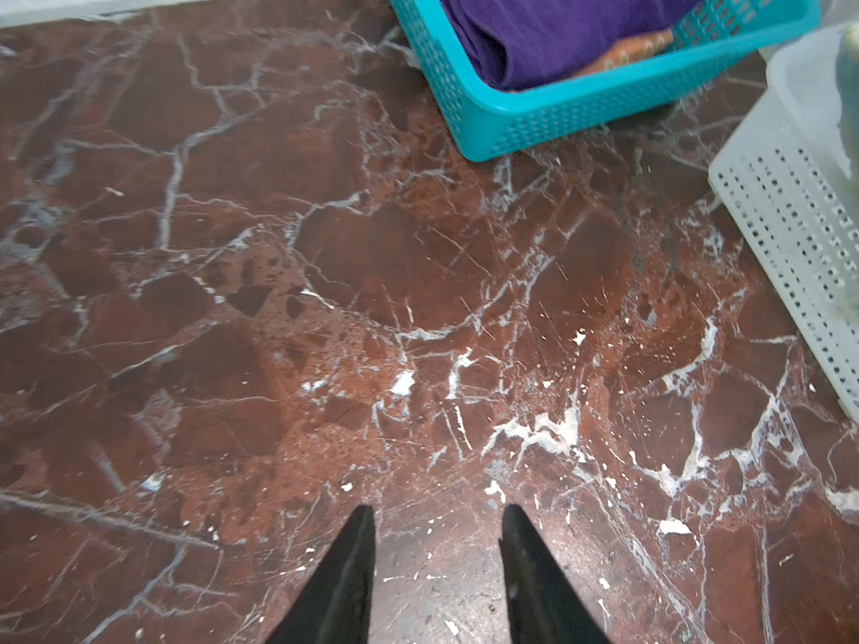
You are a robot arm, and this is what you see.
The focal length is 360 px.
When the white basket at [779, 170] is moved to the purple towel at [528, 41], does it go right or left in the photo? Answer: Left
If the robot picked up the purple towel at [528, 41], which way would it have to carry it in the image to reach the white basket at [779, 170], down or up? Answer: Down
